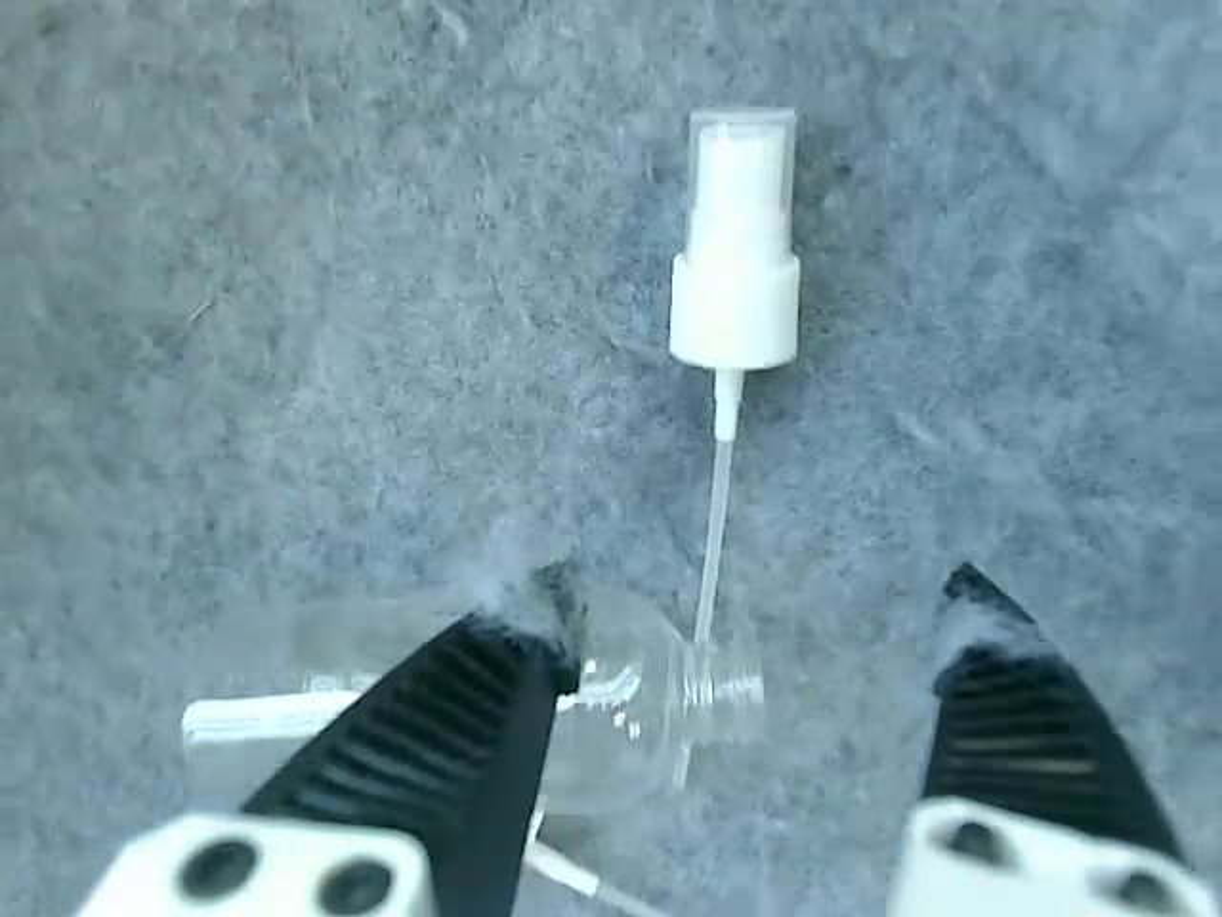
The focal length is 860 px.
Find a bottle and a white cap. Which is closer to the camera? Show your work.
Bottle: at (659, 692), depth ≈ 19.2 cm
White cap: at (736, 276), depth ≈ 14.3 cm
Comparison: 14.3 < 19.2
Closer: white cap
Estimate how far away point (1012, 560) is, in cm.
16.9
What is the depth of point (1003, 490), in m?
0.17
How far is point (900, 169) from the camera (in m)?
0.15
